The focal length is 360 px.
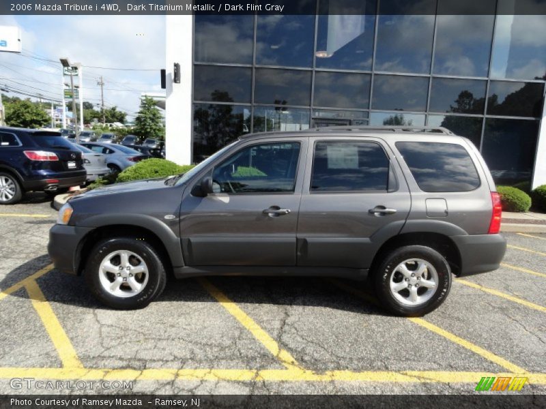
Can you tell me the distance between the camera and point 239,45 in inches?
422

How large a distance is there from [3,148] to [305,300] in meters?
7.78

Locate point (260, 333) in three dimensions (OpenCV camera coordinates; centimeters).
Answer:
(-11, 114, 321)

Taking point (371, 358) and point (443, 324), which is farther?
point (443, 324)

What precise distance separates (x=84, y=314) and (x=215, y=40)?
9.26m

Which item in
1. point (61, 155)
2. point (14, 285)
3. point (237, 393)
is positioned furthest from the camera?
point (61, 155)

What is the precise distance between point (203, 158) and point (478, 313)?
8.73 m

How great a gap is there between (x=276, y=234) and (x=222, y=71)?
8.56m

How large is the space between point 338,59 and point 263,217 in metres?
8.91

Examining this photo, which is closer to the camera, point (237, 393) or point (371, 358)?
point (237, 393)

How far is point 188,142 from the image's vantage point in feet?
35.4

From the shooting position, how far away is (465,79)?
11.0 m

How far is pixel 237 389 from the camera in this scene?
97.3 inches

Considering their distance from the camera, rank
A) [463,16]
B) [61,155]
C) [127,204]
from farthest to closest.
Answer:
[463,16]
[61,155]
[127,204]

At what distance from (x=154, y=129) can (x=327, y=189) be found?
2913cm

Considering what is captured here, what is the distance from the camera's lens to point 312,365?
277cm

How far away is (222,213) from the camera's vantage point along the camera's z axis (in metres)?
3.40

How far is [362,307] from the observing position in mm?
3750

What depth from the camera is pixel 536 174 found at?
37.0 feet

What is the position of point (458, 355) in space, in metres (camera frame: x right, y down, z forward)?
(1.50, 1.23, 2.96)

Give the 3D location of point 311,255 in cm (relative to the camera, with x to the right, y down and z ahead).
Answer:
(37, 49, 349)

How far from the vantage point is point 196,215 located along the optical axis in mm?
3402

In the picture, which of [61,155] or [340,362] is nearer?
[340,362]
